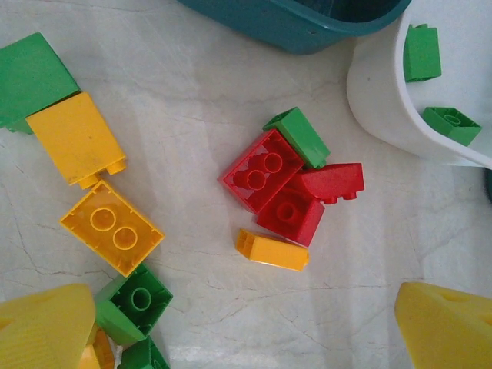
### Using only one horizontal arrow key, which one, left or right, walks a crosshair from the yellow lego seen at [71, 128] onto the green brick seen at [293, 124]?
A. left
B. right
B.

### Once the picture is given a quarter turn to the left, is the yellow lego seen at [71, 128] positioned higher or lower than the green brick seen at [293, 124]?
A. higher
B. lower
B.

